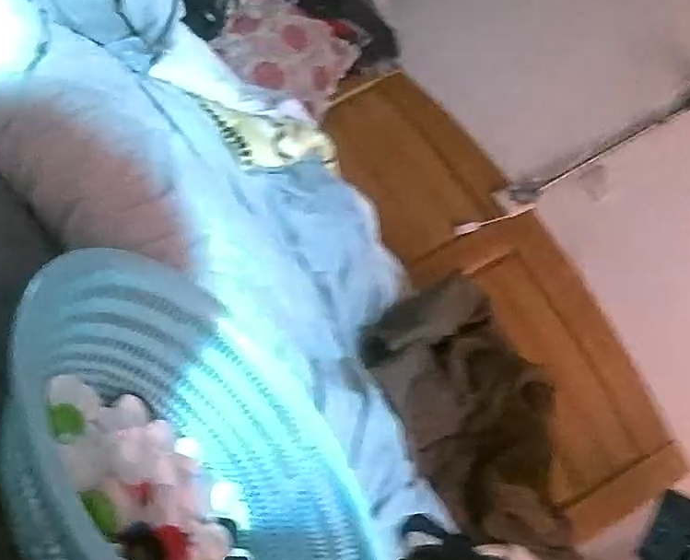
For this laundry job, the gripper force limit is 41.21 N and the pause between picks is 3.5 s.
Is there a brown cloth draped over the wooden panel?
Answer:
Yes, there is.
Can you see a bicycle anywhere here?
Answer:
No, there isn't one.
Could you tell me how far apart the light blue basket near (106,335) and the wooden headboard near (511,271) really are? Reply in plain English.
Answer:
Roughly 1153 mm in a straight line.
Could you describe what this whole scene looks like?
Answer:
It is a tilted, slightly blurry view of what looks like a bed with pale blue bedding beside a curved wooden panel with brown fabric hanging on it. A light blue slatted basket in front holds a patterned item in white, green and red. A pale wall fills the background, and bright light washes over part of the bedding and basket.
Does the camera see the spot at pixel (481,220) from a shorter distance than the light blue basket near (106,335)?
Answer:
no
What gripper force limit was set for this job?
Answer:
41.21 N
